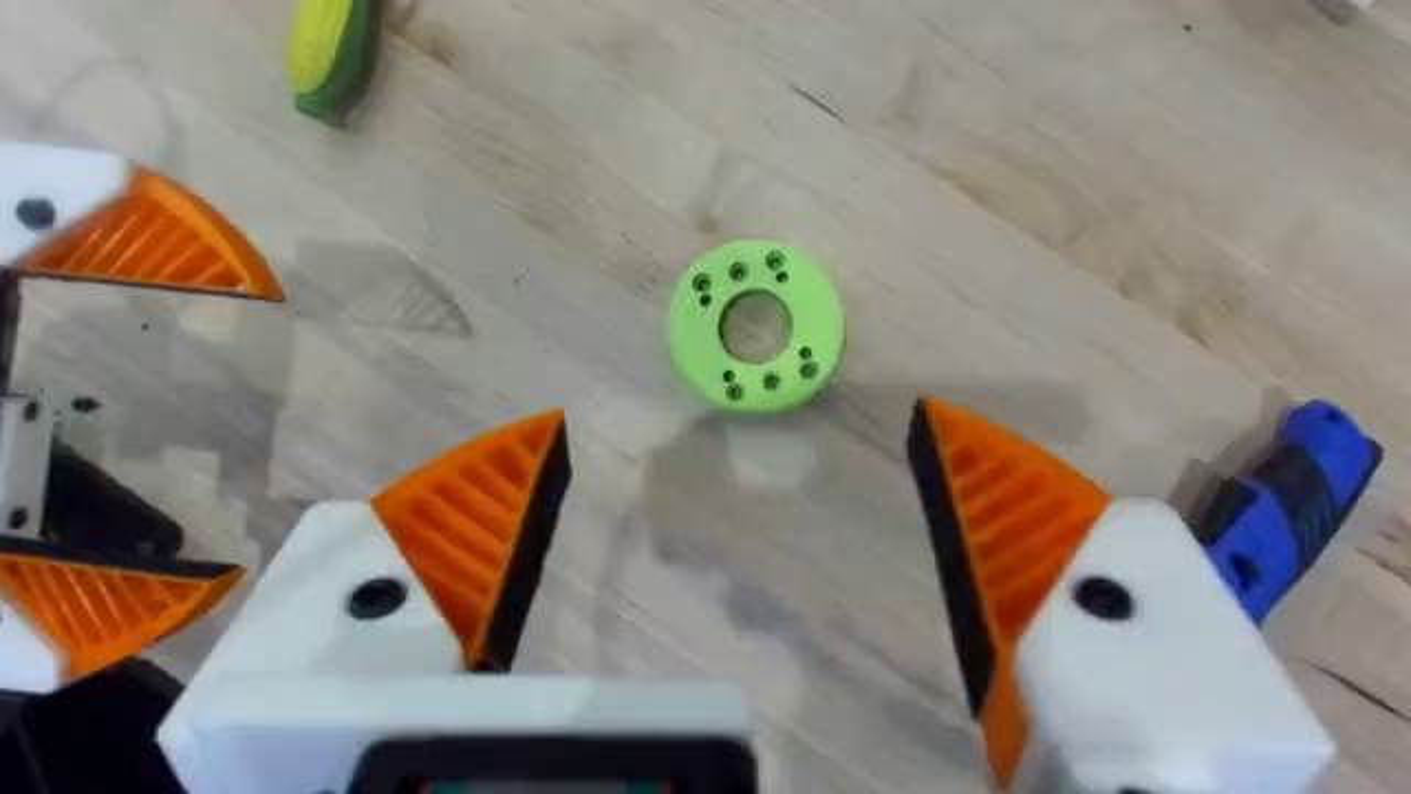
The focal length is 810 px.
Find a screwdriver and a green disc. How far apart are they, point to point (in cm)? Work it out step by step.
Screwdriver: at (1293, 497), depth ~ 37.3 cm
Green disc: at (752, 327), depth ~ 42.4 cm
Difference in the image plane ~ 26.1 cm
Depth difference = 42.4 - 37.3 = 5.1 cm
Distance = sqrt(difference in the image plane**2 + depth difference**2) = sqrt(26.1**2 + 5.1**2) = 26.6 cm
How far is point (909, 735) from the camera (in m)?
0.419
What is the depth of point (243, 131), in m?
0.441
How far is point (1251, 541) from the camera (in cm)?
37.3
